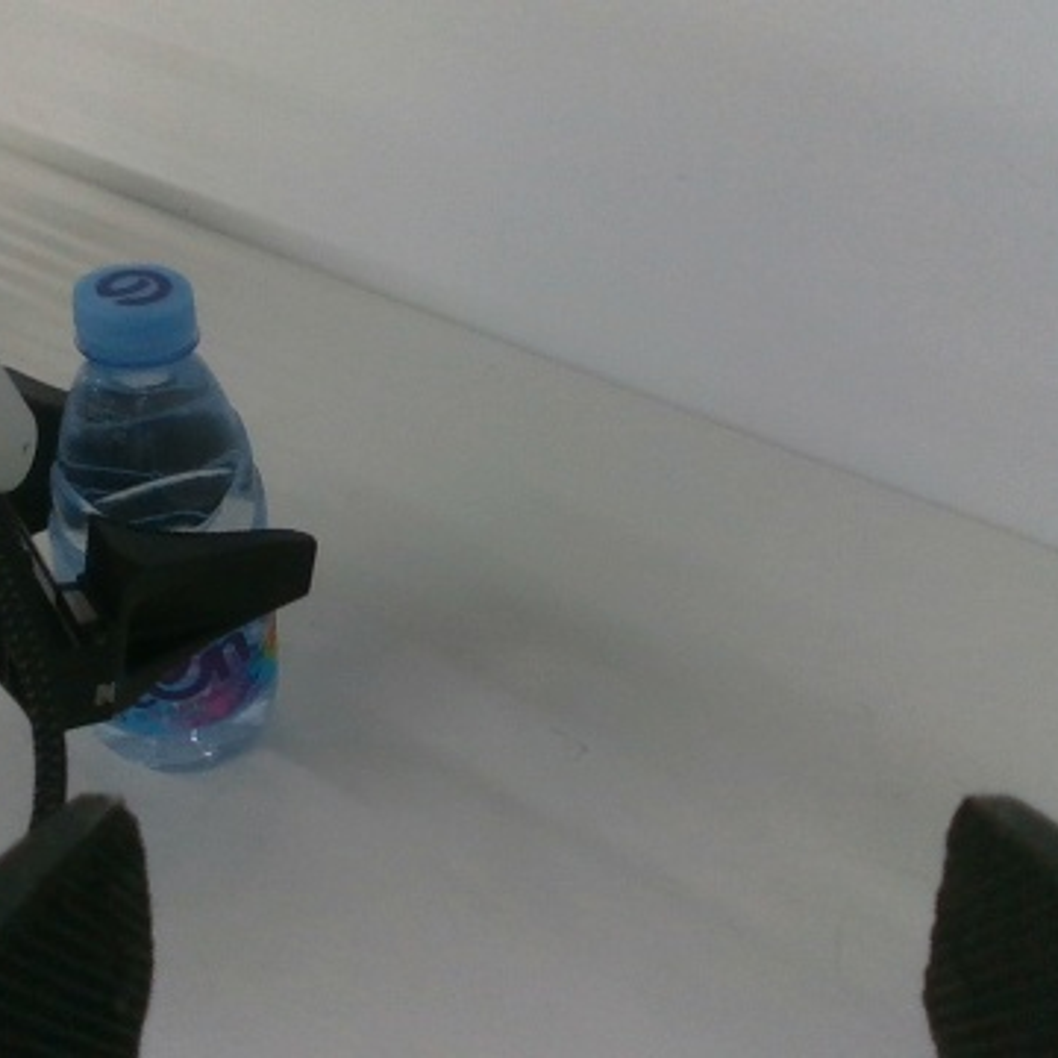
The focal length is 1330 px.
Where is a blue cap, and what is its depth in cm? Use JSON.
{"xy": [136, 318], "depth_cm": 34.5}
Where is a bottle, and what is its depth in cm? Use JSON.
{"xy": [157, 468], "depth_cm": 36.3}
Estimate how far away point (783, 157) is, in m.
0.544
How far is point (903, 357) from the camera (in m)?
0.562
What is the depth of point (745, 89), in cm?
53.7
